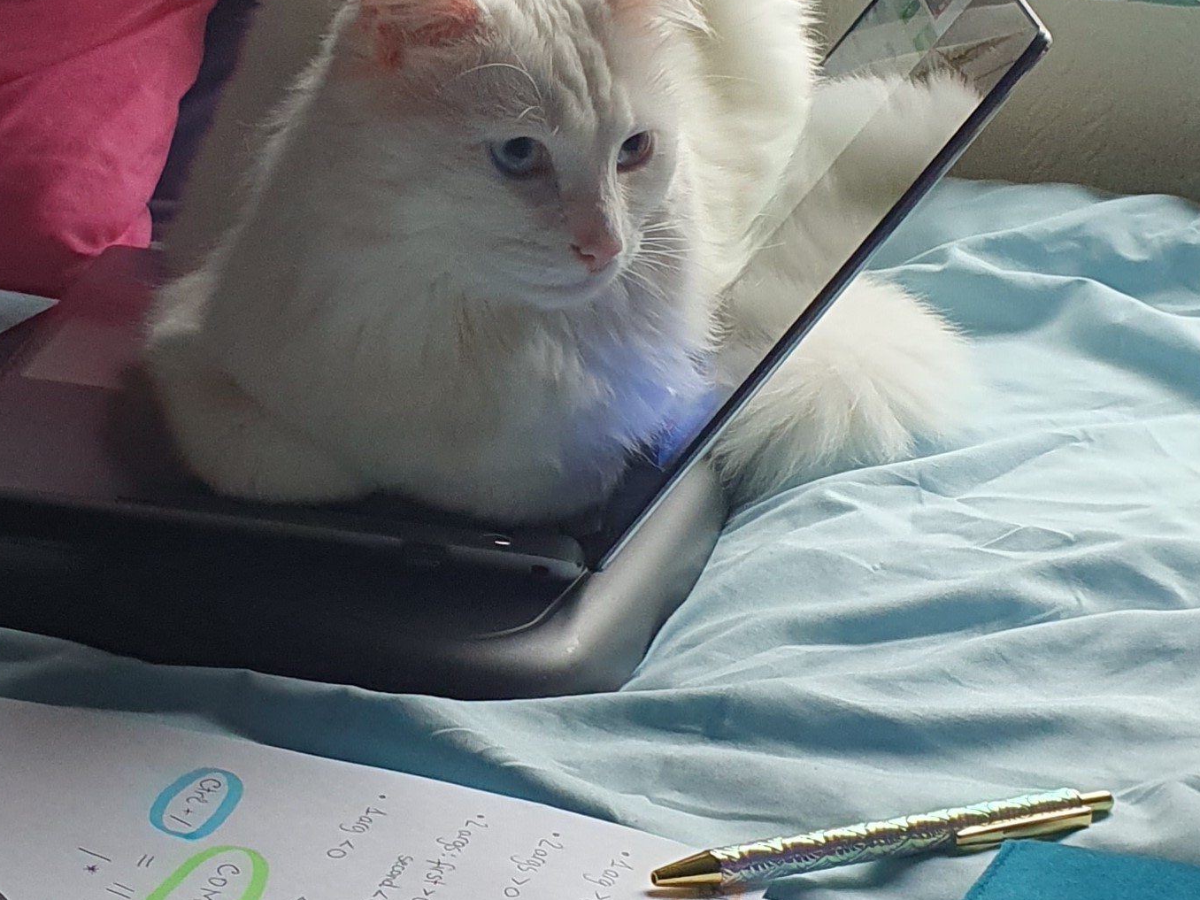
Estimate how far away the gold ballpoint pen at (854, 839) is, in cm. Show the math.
Opposite edges: (650, 883), (1113, 804)
True size across the view ≈ 15.2 cm
Size in the image = √((1113 - 650)² + (883 - 804)²) = 470 px
Focal length ≈ 1910 px
Distance from the camera = focal length · true size / size in the image = 1910 · 15.2 / 470 = 61.8 cm
